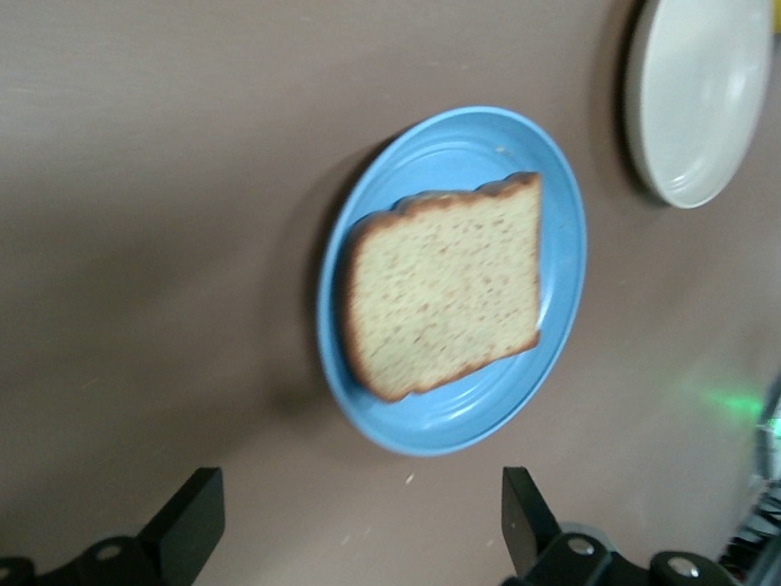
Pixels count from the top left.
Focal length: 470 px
How far should I advance the hand so its fingertips are level with the slice? Answer in millimeters. Number only. -> 103
Please give the horizontal and the vertical move that line up the jaws with the slice. Answer in millimeters. -> 36 to the right / 54 up
Would moving the gripper 76 mm in its pointing direction leave it still before the blue plate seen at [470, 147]? True or false? -> true
what sideways move puts the gripper in line with the blue plate? Answer in millimeters. -> 53 to the right
In image space from the wrist cam, does the gripper go up or down toward the blue plate? -> up
